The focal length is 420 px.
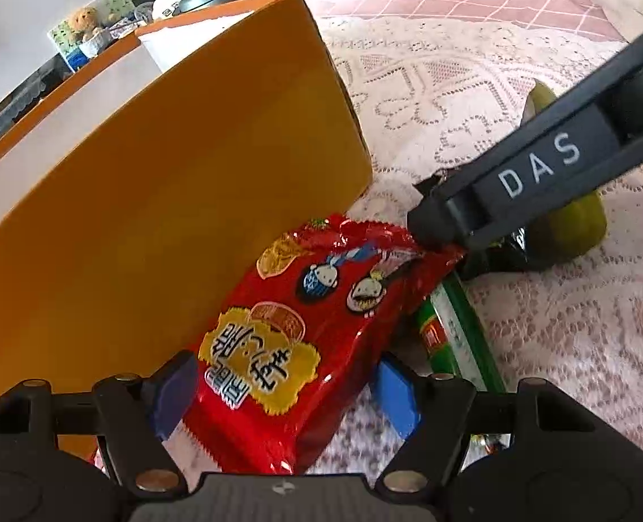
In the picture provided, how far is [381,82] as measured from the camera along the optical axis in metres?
0.312

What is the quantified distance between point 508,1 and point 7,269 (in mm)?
478

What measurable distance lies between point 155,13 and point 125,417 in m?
1.830

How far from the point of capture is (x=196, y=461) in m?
0.151

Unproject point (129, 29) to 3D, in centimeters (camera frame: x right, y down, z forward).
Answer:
(-78.4, -97.7, 144.2)

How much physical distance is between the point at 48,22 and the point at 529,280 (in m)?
1.894

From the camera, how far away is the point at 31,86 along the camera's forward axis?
1341 mm

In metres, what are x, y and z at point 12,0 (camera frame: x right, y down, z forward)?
(-1.200, -1.055, 1.096)

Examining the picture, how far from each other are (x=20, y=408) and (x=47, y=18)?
1876 millimetres

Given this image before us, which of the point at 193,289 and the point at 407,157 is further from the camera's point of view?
the point at 407,157

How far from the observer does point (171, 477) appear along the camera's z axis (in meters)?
0.060

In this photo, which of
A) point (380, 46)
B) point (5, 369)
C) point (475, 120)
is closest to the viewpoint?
point (5, 369)

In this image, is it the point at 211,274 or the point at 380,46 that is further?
the point at 380,46

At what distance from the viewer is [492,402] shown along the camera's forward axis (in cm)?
8.9

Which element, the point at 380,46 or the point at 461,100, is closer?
the point at 461,100

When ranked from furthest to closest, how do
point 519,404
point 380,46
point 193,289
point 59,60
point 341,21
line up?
point 59,60 → point 341,21 → point 380,46 → point 193,289 → point 519,404

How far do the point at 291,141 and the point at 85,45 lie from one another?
1.661m

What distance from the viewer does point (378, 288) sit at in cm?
14.7

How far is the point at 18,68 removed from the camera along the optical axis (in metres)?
1.249

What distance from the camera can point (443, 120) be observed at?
10.09 inches

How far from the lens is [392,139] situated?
261mm

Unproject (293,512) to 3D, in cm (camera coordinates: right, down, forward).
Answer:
(-0.3, 3.7, 5.5)
